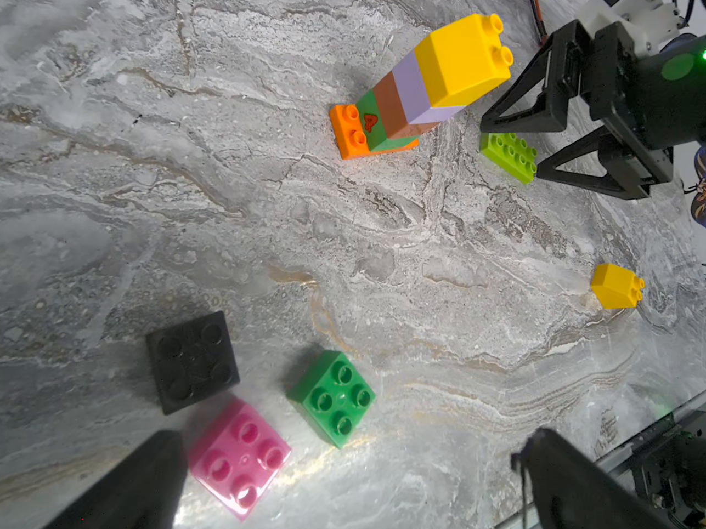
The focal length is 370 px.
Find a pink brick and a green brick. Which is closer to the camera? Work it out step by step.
Pink brick: pixel (238, 455), depth ≈ 16.1 cm
Green brick: pixel (333, 393), depth ≈ 18.8 cm
Comparison: 16.1 < 18.8
Closer: pink brick
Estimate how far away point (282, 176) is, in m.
0.214
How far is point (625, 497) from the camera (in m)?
0.069
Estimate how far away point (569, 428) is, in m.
0.316
